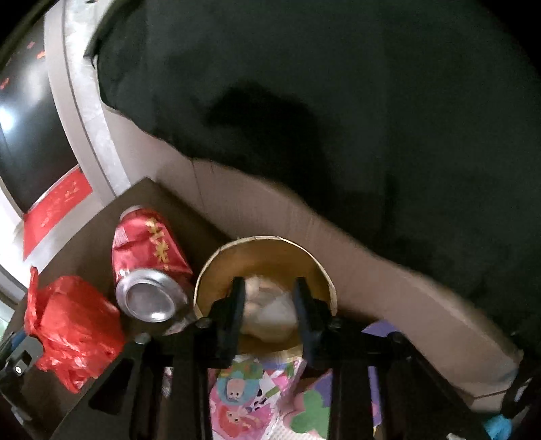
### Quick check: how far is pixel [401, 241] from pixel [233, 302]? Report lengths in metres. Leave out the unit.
0.080

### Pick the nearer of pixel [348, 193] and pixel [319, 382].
pixel [348, 193]

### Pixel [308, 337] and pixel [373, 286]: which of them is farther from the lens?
pixel [373, 286]

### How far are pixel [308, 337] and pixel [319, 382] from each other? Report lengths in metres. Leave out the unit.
0.063

